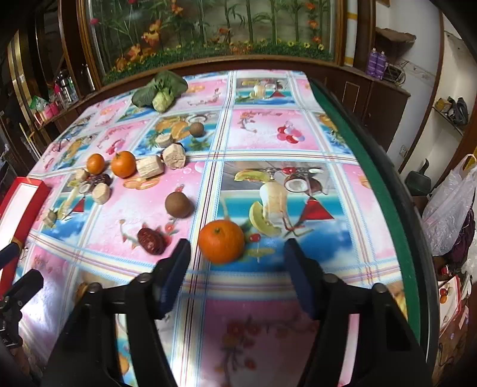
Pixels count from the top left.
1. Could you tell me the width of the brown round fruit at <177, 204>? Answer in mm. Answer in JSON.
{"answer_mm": 27}
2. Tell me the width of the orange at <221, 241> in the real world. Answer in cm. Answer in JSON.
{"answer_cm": 3.2}
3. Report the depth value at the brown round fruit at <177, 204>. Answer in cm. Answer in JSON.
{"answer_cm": 15.3}
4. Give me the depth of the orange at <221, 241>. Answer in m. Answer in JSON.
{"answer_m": 0.119}
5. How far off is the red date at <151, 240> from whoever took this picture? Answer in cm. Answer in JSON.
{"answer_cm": 13.7}
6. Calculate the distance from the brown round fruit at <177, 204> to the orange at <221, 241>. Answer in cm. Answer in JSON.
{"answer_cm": 5.8}
